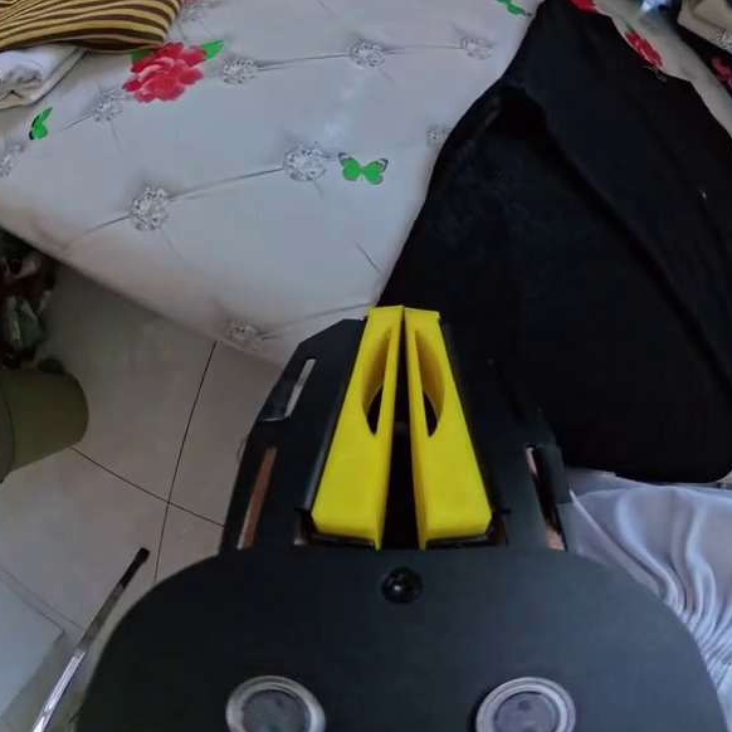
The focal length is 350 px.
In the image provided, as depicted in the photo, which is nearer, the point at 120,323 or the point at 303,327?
the point at 303,327

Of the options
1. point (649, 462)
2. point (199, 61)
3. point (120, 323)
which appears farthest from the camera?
point (120, 323)

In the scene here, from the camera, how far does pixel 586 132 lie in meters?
0.31

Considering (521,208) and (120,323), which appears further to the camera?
(120,323)

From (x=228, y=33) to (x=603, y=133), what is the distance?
0.48m

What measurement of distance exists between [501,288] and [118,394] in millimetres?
1358

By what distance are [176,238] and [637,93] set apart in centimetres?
65.4

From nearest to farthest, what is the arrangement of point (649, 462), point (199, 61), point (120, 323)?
point (199, 61) < point (649, 462) < point (120, 323)

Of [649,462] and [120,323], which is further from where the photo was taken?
[120,323]

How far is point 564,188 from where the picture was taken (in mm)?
307

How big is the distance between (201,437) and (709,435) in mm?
1371

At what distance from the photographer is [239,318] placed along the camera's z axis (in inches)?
11.51

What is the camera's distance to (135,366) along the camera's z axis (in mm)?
1159

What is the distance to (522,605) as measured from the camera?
0.155 feet

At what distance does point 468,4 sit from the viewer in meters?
0.30

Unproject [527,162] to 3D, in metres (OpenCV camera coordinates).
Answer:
(0.167, -0.209, 0.300)

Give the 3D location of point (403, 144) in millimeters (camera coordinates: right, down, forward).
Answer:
(32, -213, 295)

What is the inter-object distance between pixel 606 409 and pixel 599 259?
165mm

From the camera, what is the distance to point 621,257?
31.7 cm

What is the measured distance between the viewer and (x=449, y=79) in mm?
299

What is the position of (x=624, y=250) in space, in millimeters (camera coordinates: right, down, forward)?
(296, -124, 318)

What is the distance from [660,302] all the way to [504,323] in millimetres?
235

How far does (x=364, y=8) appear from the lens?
0.930ft
